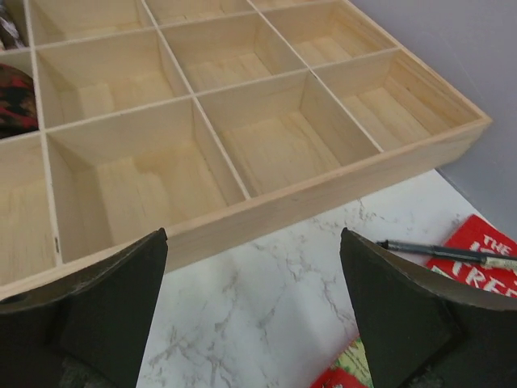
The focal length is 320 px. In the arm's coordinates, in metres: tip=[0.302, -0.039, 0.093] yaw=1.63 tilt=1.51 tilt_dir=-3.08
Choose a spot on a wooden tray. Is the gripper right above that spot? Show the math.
Wooden tray: pixel (144, 84)
Where the gripper would land: (249, 296)
Error right in the image ≈ -0.111 m
Error up in the image ≈ 0.215 m
Image right, in the arm's axes = (cos(yaw), sin(yaw)) = (cos(1.63), sin(1.63)) = (-0.059, 0.998)
Image up, in the arm's axes = (-sin(yaw), cos(yaw)) = (-0.998, -0.059)
Move = error right × image right + error up × image up = -0.111 × (-0.059, 0.998) + 0.215 × (-0.998, -0.059) = (-0.208, -0.123) m
Goal = tip + move = (0.302, -0.039) + (-0.208, -0.123) = (0.094, -0.162) m
Length of the move = √((-0.208)² + (-0.123)²) = 0.242 m
Lined up (within 0.02 m)? 0.242 ≥ 0.02, so no
